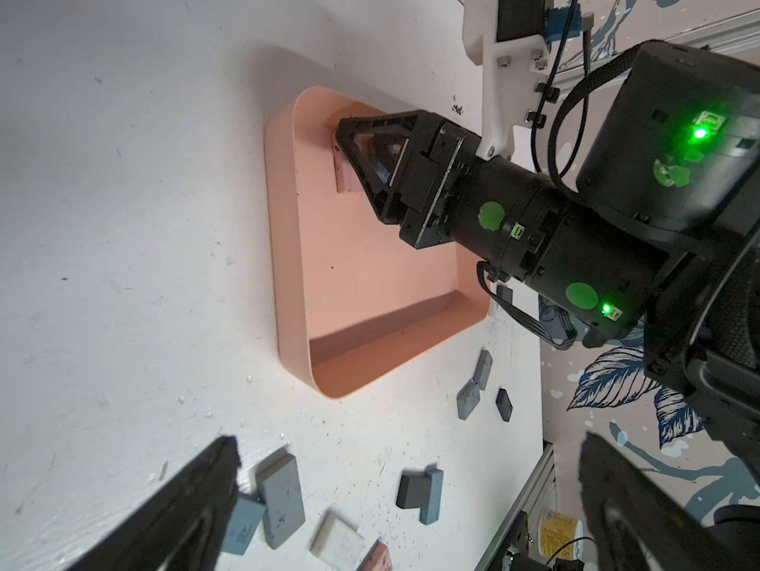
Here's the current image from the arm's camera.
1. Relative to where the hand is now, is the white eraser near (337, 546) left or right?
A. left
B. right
A
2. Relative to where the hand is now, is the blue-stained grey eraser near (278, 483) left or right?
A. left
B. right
A
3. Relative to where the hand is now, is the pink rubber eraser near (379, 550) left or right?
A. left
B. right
A
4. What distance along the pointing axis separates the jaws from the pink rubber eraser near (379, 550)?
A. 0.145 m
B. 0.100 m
B
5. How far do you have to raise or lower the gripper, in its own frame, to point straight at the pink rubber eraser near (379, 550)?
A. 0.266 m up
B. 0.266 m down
B
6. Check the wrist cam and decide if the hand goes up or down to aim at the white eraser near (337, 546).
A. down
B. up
A
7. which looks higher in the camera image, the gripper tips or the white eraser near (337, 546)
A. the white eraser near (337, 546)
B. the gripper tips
B
